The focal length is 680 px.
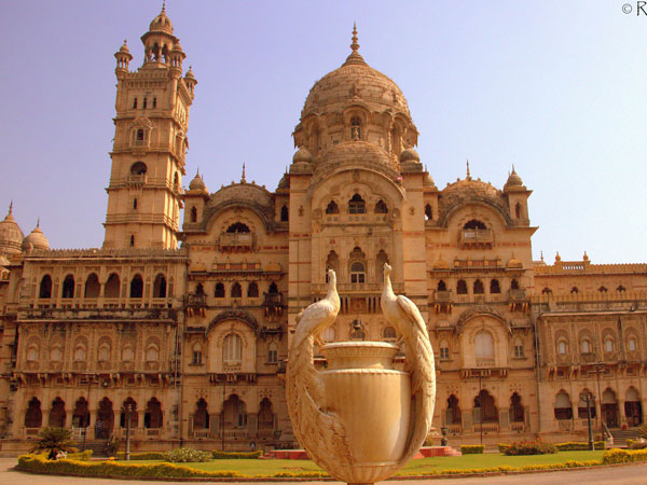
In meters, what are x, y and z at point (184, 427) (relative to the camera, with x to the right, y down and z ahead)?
(-8.08, 10.78, 39.56)

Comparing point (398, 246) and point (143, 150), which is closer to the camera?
point (398, 246)

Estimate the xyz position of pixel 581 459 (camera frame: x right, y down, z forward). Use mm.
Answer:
(9890, 8321, 25984)

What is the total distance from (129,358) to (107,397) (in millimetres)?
2546

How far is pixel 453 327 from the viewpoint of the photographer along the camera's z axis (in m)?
40.2

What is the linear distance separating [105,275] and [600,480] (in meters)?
31.0

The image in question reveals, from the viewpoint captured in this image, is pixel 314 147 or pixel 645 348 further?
pixel 314 147

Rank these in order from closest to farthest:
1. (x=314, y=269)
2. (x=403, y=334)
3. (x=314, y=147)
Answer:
(x=403, y=334) → (x=314, y=269) → (x=314, y=147)

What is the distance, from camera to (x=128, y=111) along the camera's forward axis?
5034cm

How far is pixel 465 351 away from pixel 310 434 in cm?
2635

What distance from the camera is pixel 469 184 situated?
4347 centimetres

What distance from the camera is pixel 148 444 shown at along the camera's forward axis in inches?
1524

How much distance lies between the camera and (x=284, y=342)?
40406 mm

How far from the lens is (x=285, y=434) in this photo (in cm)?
3838

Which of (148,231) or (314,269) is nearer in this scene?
(314,269)

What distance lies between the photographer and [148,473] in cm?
2477

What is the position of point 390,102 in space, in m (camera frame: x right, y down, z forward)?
(4.70, -9.74, 47.34)

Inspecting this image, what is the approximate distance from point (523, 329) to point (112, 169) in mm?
30482

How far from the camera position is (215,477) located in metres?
23.8

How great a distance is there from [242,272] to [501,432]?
707 inches

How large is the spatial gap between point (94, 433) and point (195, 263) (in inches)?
453

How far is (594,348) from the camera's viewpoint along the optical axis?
130 feet

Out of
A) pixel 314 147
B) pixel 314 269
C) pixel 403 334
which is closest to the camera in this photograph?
pixel 403 334
